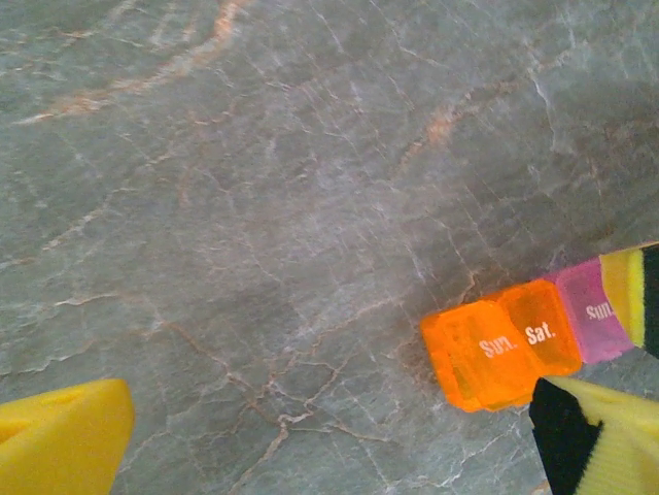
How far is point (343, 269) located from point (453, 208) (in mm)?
61

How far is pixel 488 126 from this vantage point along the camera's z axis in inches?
7.92

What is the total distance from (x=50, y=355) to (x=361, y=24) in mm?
203

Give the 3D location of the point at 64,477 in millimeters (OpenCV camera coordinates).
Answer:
(-46, 40, 71)

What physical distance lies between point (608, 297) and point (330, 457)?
12.9cm

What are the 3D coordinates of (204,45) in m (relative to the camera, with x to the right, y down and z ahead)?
(-0.056, -0.094, 0.186)

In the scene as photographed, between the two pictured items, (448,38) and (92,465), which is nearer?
(92,465)

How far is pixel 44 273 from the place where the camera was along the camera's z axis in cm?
16.3

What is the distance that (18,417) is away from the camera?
0.232 feet

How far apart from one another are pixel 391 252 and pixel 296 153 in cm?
6.3

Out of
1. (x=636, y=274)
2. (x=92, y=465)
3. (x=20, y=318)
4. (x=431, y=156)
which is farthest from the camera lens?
(x=431, y=156)

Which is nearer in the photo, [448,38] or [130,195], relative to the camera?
[130,195]

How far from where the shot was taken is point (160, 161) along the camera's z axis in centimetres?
17.6

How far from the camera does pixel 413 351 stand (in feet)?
0.591

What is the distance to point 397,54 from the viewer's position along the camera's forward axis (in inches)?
7.86

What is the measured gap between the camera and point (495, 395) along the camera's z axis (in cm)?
14.9

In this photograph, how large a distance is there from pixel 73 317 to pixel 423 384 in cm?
15.0

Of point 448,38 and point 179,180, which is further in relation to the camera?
point 448,38

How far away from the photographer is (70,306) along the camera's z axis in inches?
6.42

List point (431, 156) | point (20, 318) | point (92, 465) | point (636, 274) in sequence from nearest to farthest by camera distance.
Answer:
point (92, 465) < point (636, 274) < point (20, 318) < point (431, 156)

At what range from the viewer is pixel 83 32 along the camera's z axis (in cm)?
17.9

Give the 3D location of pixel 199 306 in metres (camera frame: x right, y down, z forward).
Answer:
(-0.053, 0.024, 0.170)

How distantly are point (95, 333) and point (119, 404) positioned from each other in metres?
0.088
